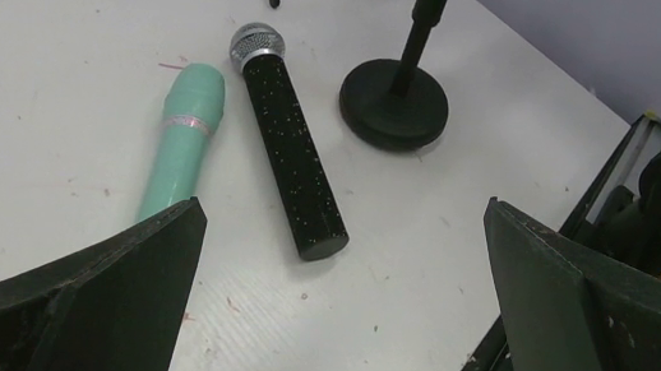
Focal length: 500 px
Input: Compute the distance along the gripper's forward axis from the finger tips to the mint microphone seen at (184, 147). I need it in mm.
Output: Approximately 151 mm.
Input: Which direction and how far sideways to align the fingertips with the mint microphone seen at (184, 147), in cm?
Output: Left by 12.3 cm.
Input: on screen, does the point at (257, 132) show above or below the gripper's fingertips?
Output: Above.
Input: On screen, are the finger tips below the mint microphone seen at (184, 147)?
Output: Yes.
